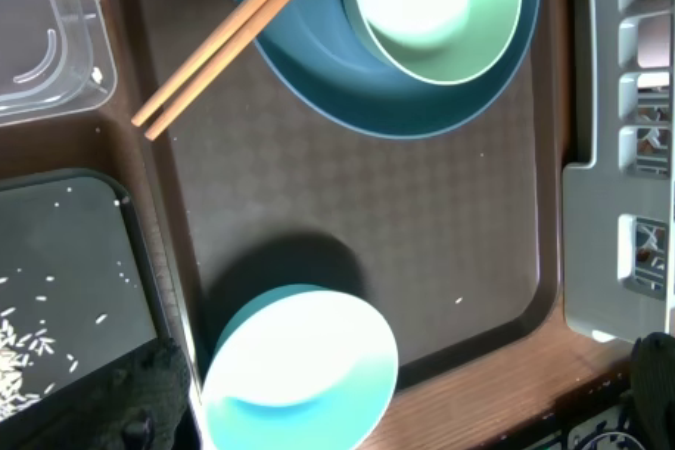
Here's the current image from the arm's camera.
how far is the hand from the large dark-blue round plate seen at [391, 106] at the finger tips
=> 241 mm
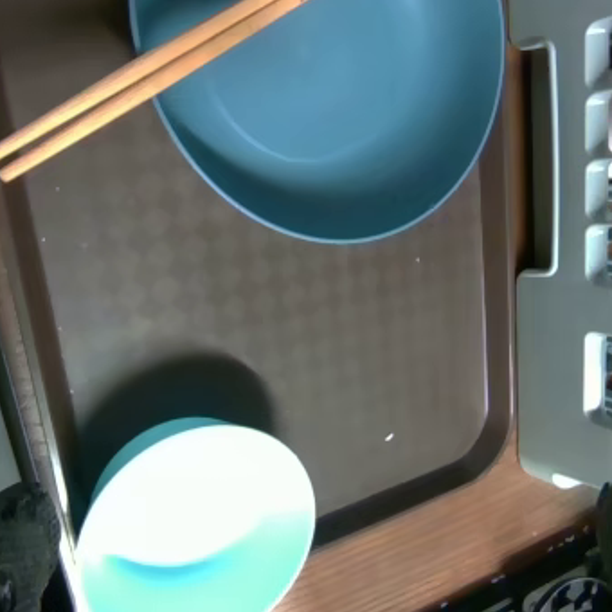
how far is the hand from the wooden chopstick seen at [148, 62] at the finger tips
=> 195 mm
